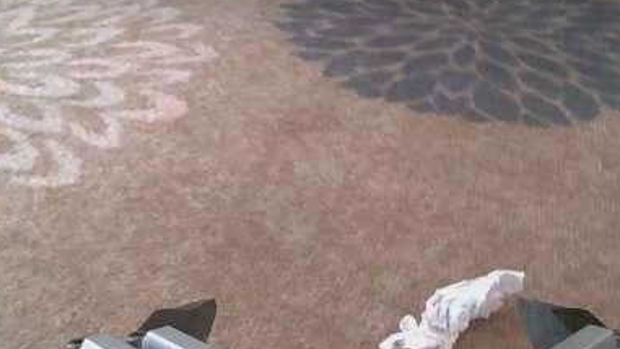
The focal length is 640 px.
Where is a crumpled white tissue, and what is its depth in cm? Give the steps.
Location: (453, 313)
Opposite edges: (434, 291), (466, 330)
Apparent size = √((466 − 434)² + (330 − 291)²) = 50 px
Physical size ≈ 2.2 cm
Distance from the camera = focal length × physical size / apparent size = 640 × 2.2 / 50 = 28.2 cm
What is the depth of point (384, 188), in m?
0.388
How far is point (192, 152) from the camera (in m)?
0.412
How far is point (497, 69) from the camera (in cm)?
53.2
